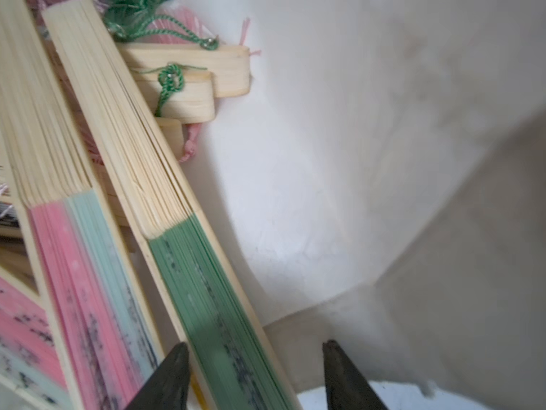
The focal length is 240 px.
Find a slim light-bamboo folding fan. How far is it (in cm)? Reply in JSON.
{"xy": [92, 71], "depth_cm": 11.9}
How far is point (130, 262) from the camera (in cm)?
10.1
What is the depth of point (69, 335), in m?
0.09
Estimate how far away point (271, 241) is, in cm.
14.2
